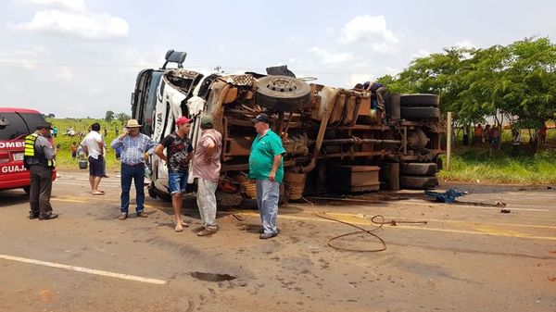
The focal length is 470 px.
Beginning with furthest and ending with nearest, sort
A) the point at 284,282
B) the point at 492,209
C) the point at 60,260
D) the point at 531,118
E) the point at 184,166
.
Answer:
the point at 531,118 → the point at 492,209 → the point at 184,166 → the point at 60,260 → the point at 284,282

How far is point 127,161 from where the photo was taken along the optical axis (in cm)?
727

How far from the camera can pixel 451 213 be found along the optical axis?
765 centimetres

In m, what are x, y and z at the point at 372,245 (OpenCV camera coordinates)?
(1.11, 1.06, 5.54)

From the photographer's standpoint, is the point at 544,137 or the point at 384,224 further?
the point at 544,137

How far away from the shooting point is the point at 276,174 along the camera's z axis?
5.99 meters

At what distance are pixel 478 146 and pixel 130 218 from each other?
19356 millimetres

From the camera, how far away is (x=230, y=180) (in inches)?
292

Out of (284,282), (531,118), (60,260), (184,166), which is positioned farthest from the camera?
(531,118)

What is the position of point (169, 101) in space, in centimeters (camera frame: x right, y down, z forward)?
(-178, -89, 767)

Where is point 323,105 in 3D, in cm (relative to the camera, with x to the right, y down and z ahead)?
(83, -92, 847)

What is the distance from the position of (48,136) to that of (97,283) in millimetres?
4425

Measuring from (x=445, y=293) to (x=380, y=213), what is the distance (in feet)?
12.1

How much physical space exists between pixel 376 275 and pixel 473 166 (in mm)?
12976

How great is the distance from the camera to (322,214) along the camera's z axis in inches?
297

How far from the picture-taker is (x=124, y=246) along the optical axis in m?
5.69

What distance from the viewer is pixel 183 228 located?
6.57 metres

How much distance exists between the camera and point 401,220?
22.8ft

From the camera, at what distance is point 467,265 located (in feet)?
15.7

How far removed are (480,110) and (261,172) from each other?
1684cm

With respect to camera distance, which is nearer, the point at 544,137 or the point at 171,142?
the point at 171,142

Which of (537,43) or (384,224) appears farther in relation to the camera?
(537,43)

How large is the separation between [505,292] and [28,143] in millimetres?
7038
